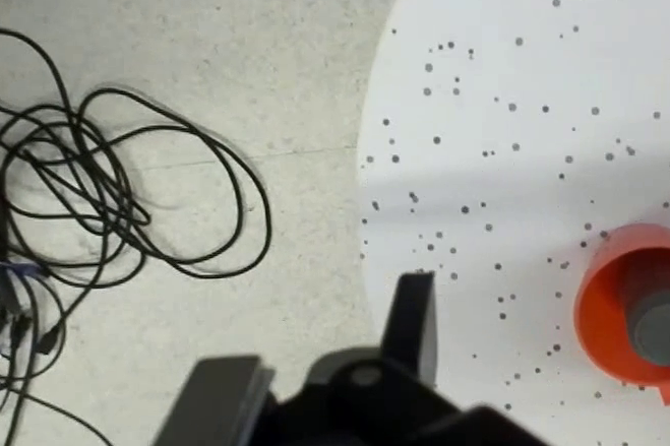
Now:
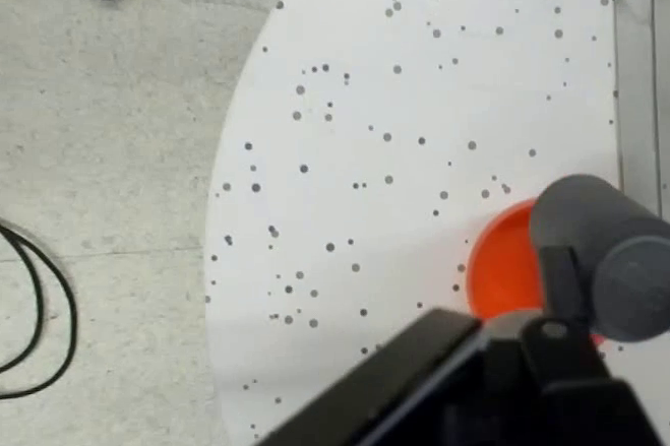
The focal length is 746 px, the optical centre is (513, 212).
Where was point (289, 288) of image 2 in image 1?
[430, 246]
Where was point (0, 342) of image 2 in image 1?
[212, 231]
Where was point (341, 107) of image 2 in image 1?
[467, 81]
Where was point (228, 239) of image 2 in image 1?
[375, 204]
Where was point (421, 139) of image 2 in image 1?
[545, 108]
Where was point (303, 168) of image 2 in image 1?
[436, 139]
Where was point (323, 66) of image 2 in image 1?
[449, 43]
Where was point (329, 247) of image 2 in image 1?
[464, 210]
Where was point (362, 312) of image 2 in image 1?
[496, 266]
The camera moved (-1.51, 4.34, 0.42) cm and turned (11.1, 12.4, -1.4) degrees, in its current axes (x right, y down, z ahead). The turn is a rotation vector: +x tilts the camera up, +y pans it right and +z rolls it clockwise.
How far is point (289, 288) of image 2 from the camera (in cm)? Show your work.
Same point in image 1: (430, 246)
Lens distortion: small
Without the rotation = (430, 246) rotated by (-11.1, -12.4, 1.4) degrees = (252, 396)
Disparity in y = 396 - 288 = 108 px
Pixels from centre = 396 - 212 = 184 px
Depth = (focal length * move down - pixels from centre * move ahead) / disparity = (746 * 4.34 - 184 * 0.42) / 108 = (3237.64 - 77.28) / 108 = 3160.36 / 108 = 29.3 cm
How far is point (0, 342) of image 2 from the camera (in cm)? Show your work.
Same point in image 1: (212, 231)
Lens distortion: small
Without the rotation = (212, 231) rotated by (-11.1, -12.4, 1.4) degrees = (-11, 380)
Disparity in y = 380 - 342 = 38 px
Pixels from centre = 380 - 212 = 168 px
Depth = (focal length * move down - pixels from centre * move ahead) / disparity = (746 * 4.34 - 168 * 0.42) / 38 = (3237.64 - 70.56) / 38 = 3167.08 / 38 = 83.3 cm
